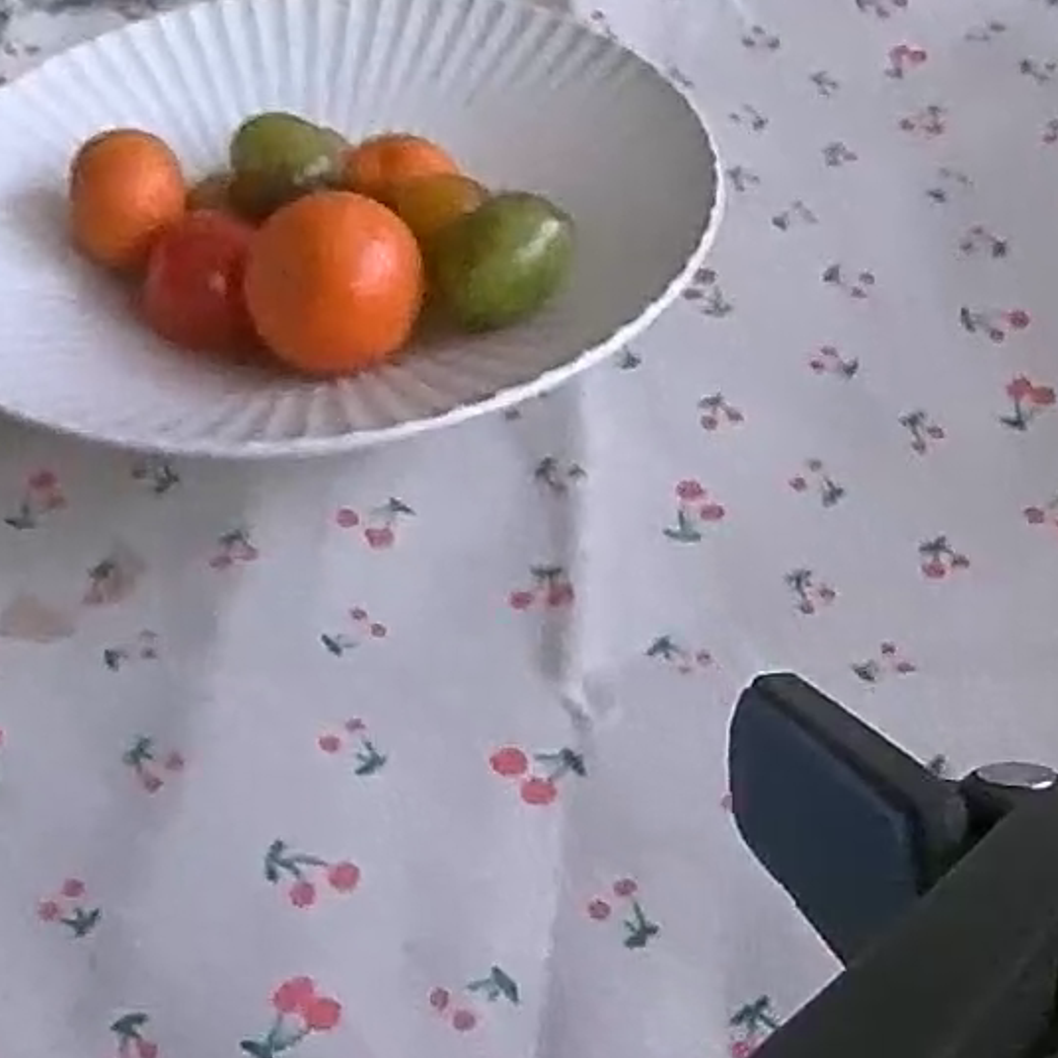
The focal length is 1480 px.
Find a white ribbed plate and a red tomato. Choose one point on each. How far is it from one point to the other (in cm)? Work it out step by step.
White ribbed plate: pixel (529, 99), depth ~ 41.6 cm
Red tomato: pixel (200, 259), depth ~ 36.0 cm
Offset in the image plane ~ 10.1 cm
Depth offset = 41.6 - 36.0 = 5.6 cm
Total distance = sqrt(offset in the image plane**2 + depth offset**2) = sqrt(10.1**2 + 5.6**2) = 11.5 cm
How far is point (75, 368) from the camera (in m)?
0.347
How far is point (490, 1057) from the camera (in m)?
0.225
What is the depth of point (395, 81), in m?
0.437
